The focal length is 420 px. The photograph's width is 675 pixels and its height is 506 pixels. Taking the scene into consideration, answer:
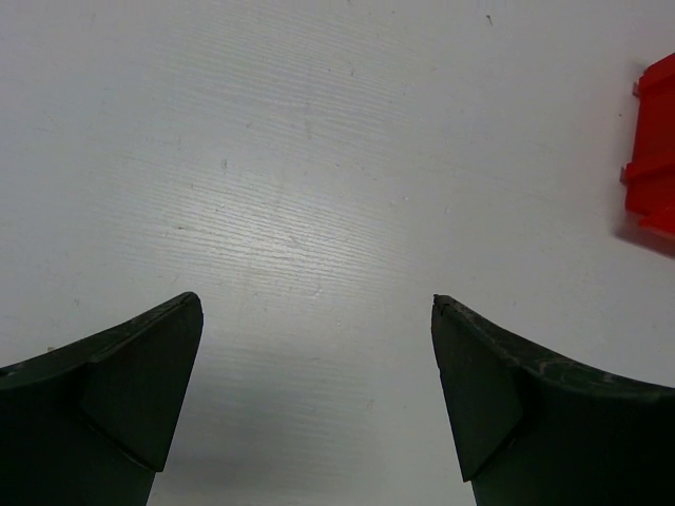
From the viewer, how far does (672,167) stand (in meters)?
0.323

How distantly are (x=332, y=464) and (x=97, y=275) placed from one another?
0.627 feet

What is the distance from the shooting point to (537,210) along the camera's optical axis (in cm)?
33.7

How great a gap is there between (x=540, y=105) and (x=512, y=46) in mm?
56

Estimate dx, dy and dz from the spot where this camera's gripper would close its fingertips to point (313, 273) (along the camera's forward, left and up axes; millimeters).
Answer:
(134, 5, 5)

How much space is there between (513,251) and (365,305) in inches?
5.17

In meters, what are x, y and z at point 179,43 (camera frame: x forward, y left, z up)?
(0.279, 0.102, 0.145)

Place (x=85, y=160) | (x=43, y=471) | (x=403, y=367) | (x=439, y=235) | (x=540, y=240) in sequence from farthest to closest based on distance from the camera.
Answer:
(x=540, y=240), (x=439, y=235), (x=403, y=367), (x=85, y=160), (x=43, y=471)

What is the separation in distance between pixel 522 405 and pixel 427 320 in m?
0.226

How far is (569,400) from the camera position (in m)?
0.063

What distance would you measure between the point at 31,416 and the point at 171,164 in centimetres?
22.7

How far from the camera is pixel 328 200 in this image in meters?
0.293

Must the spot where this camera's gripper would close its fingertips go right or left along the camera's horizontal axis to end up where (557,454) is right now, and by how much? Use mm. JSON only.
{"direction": "right", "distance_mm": 42}

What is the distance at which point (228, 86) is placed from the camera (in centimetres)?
28.5

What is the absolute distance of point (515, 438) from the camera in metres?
0.081

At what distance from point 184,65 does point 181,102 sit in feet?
0.088

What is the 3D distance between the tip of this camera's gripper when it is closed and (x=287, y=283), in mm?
131

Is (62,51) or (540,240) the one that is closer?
(62,51)

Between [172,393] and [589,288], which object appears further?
[589,288]

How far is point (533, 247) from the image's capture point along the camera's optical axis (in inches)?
13.07

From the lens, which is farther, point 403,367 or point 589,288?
point 589,288

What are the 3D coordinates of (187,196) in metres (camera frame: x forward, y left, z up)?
(0.269, 0.093, 0.039)

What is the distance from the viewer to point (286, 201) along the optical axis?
0.285m

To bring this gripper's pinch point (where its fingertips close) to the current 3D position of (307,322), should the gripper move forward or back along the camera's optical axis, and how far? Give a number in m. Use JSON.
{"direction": "forward", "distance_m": 0.129}

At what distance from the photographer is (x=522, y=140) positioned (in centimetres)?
34.2

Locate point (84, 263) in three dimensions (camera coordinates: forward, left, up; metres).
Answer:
(0.249, 0.148, -0.004)

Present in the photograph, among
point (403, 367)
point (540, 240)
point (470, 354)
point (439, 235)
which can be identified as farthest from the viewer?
point (540, 240)
